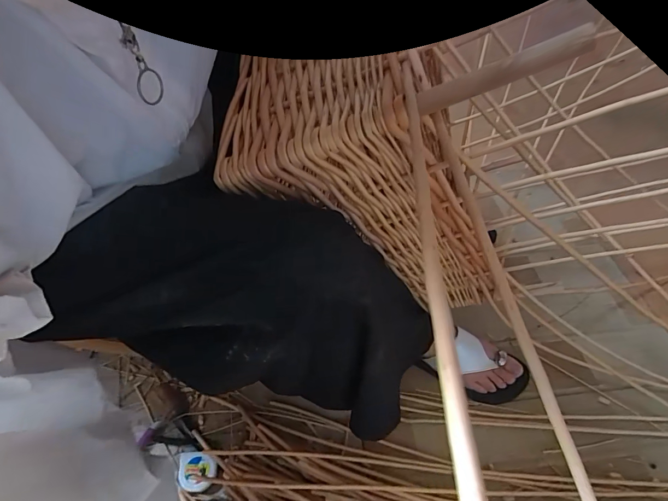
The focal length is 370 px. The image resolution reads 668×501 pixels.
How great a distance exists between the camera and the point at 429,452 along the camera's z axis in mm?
575

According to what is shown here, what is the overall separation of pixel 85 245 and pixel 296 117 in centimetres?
19.3

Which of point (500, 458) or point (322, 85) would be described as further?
point (500, 458)

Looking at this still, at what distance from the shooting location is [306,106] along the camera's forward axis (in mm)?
305

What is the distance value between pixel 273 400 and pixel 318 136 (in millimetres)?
488

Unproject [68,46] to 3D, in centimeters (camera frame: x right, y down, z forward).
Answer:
(-13.2, -10.1, 18.2)

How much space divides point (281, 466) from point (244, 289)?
1.251ft

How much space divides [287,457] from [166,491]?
230 millimetres

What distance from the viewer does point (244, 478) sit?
51.6cm

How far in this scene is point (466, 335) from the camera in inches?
24.37

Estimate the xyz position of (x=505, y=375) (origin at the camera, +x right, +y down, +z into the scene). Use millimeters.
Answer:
(283, 206, 603)

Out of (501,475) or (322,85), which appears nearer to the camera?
(322,85)

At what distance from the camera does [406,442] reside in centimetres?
59.2

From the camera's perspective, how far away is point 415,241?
15.84 inches

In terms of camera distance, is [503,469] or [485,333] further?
[485,333]

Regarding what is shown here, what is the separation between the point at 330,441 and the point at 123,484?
331mm

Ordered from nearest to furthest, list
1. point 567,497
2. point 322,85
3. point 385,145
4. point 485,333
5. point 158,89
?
point 158,89 < point 385,145 < point 322,85 < point 567,497 < point 485,333

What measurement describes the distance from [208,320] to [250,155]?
142 millimetres

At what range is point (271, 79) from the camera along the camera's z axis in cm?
35.6

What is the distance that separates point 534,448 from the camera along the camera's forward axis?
575 mm

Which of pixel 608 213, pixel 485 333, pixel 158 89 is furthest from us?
pixel 485 333

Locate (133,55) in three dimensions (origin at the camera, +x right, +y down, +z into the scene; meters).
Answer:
(-0.118, -0.114, 0.214)

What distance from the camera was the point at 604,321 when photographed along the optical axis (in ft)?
2.547
